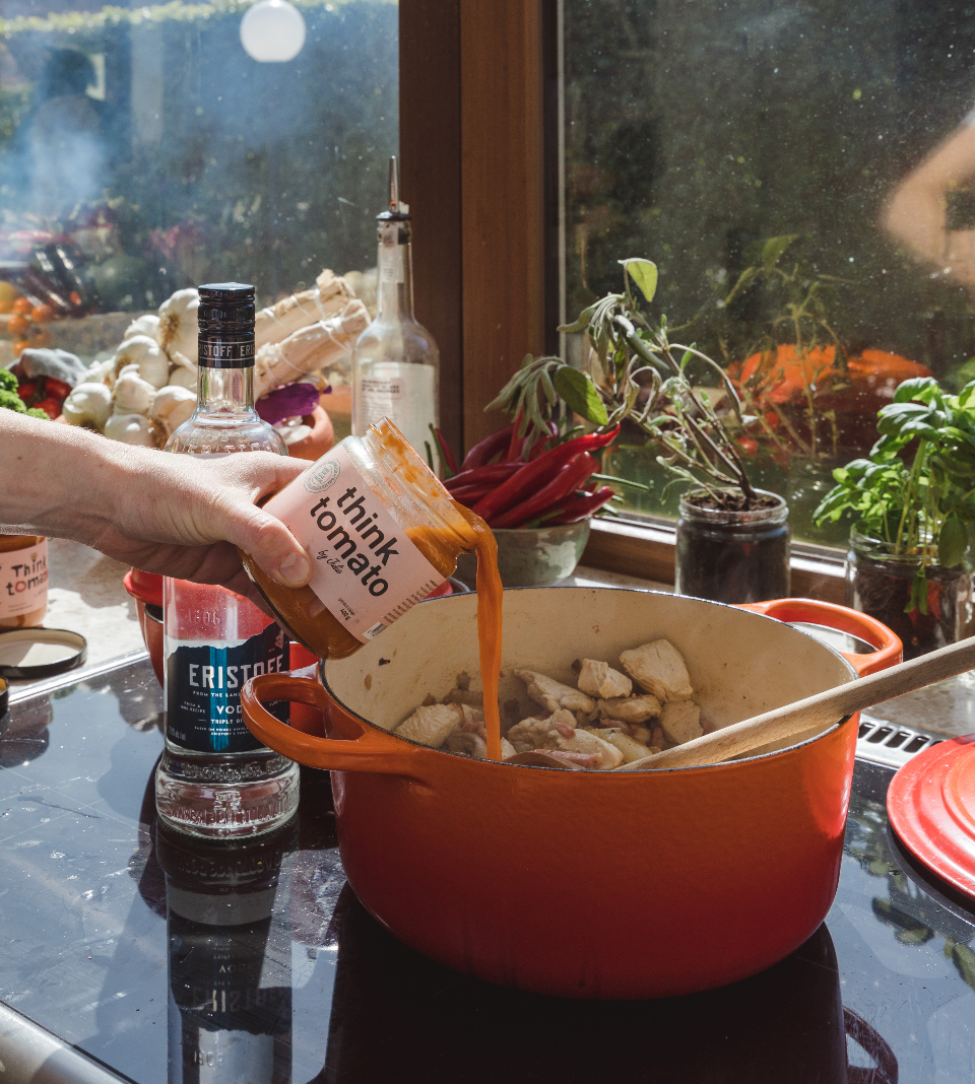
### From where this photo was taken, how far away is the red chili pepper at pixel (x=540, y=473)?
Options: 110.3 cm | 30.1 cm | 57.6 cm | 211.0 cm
110.3 cm

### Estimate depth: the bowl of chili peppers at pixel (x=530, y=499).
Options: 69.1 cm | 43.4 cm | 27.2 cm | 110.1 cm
110.1 cm

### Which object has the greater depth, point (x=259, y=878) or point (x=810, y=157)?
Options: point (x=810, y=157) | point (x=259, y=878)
point (x=810, y=157)

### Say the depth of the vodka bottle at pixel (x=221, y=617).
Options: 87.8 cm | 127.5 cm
87.8 cm

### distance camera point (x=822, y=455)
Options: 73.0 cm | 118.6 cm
118.6 cm

